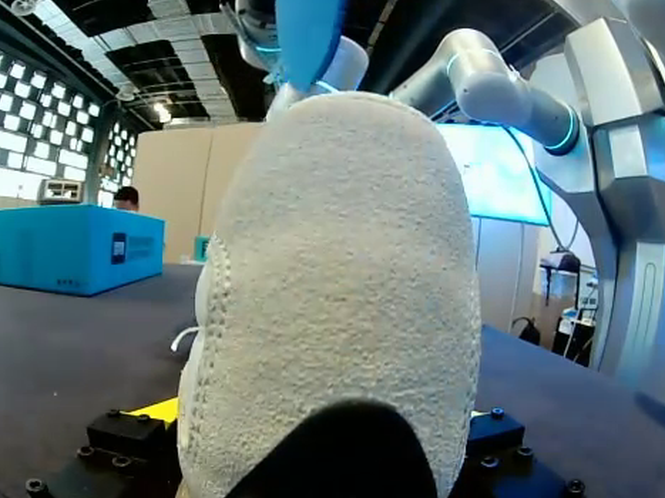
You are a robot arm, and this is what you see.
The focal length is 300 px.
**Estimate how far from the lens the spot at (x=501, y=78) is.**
About 39.5 cm.

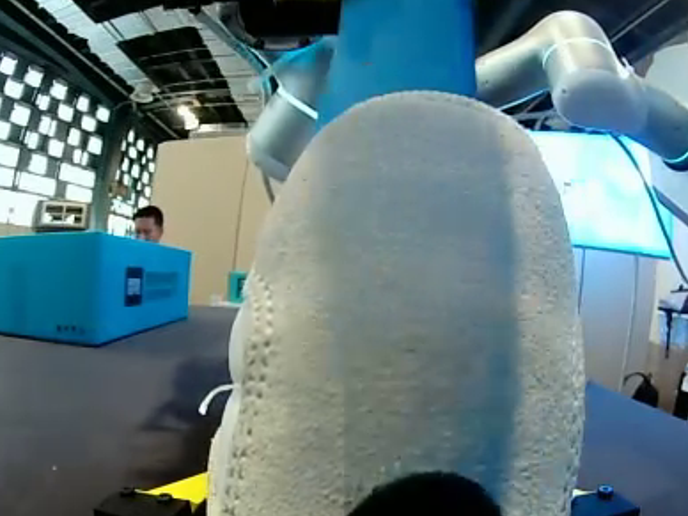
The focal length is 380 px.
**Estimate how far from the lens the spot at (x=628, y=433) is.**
About 21.8 cm.

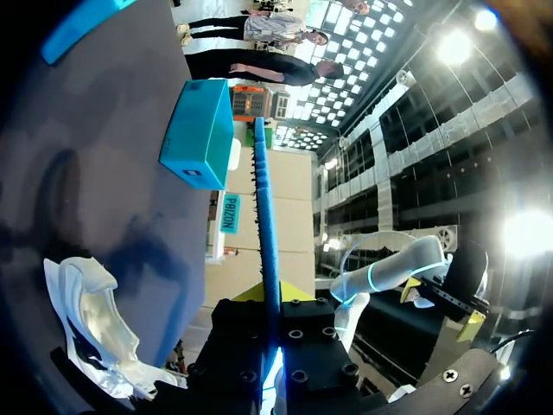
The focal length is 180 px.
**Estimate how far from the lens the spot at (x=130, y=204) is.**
About 30.4 cm.

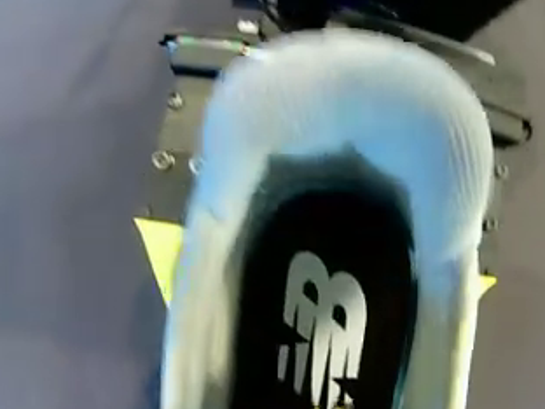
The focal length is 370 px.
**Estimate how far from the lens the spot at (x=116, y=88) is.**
About 17.7 cm.

